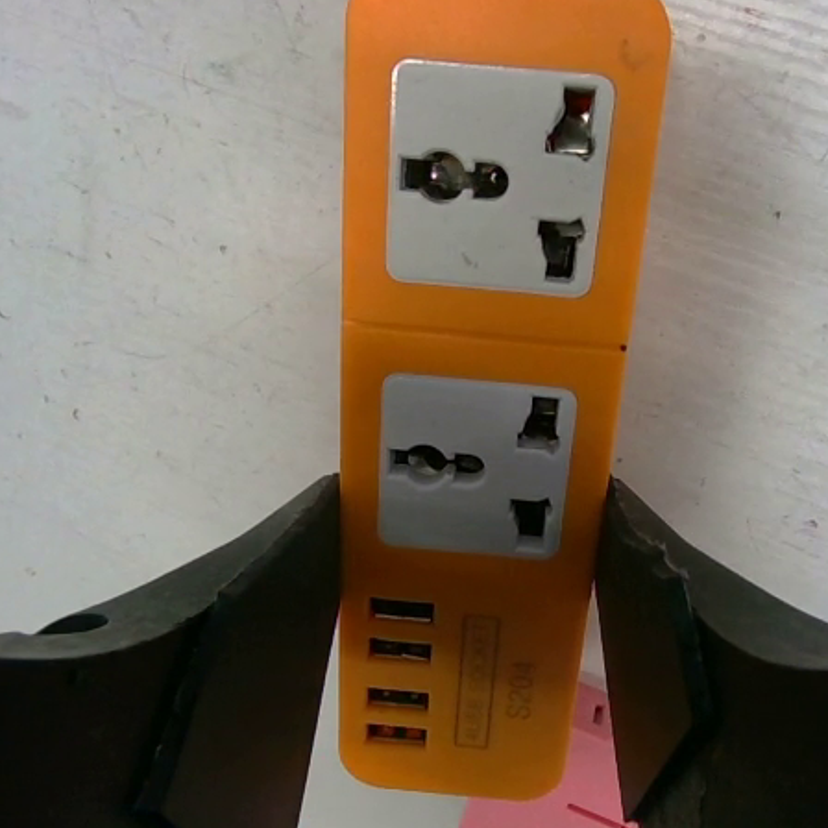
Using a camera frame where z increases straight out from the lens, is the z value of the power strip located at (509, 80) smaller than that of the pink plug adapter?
Yes.
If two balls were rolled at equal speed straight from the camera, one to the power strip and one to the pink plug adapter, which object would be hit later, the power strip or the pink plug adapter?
The pink plug adapter.
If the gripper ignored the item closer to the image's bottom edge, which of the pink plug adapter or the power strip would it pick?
The power strip.
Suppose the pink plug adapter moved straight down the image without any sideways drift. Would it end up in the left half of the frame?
No.
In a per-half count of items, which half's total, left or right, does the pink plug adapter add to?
Right.
